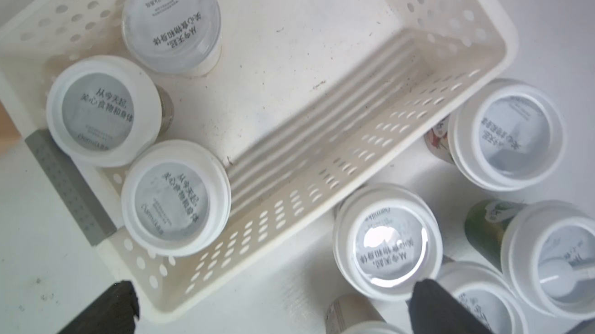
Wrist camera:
1. Suppose you stand behind the camera facing the same way. Which shoulder, right or left, is the grey strip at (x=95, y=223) farther from?
right
2. If this photo were printed on thin paper and held up to a light, would the grey strip look to the left or right of the yogurt cup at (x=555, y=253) when seen from the front?
left
3. Relative to the yogurt cup, does the gripper go toward or away from it when sliding slightly left in the camera's view?
away from
